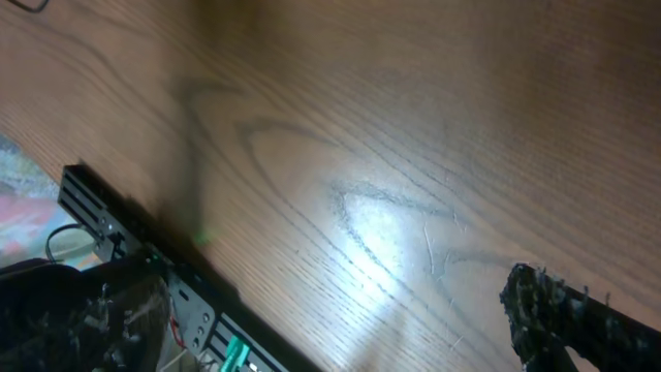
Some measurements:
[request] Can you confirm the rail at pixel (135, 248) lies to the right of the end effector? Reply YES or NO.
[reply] NO.
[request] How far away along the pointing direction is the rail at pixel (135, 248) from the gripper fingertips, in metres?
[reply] 0.238 metres.
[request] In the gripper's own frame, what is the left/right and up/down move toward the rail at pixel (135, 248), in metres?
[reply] Left 0.217 metres and down 0.150 metres.
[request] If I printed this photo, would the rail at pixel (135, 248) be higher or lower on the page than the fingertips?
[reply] Higher.
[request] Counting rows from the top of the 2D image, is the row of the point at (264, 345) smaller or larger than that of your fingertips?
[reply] Larger.
